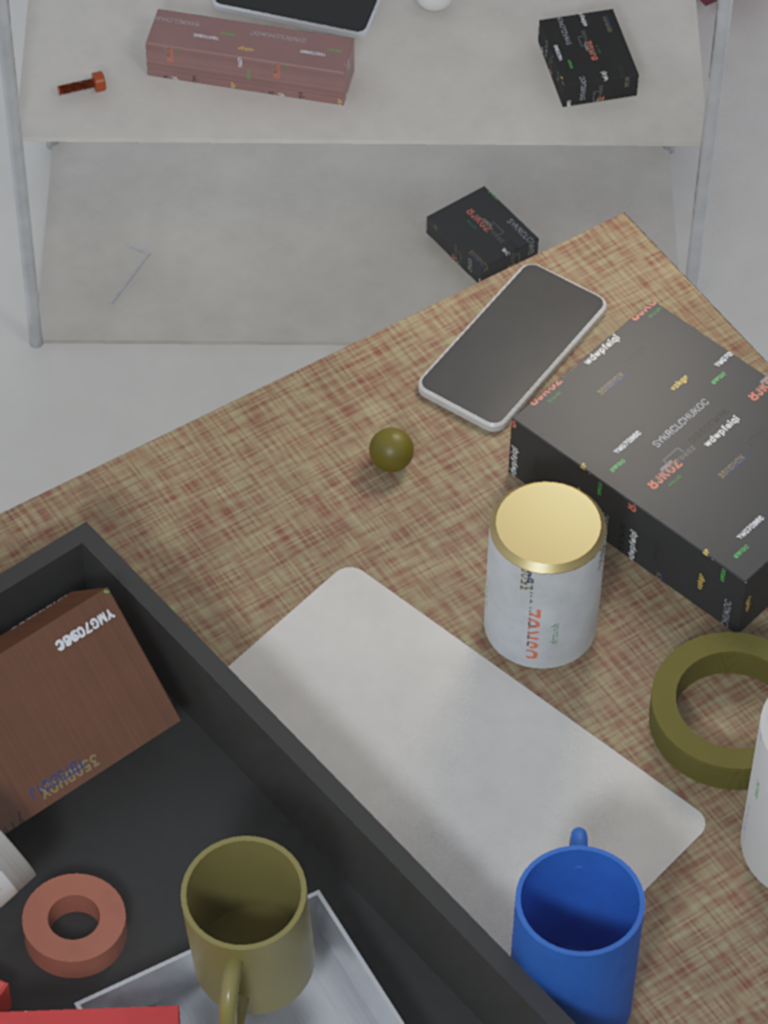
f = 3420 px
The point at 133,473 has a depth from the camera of 7.6 feet.
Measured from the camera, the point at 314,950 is 6.6 feet away.
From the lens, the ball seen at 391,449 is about 7.6 feet away.
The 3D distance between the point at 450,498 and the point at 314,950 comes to 1.3 feet.
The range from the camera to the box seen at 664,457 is 7.4 feet.
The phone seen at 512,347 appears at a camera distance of 7.8 feet.
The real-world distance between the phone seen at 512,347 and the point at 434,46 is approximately 2.9 feet.
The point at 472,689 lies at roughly 7.3 feet from the camera.
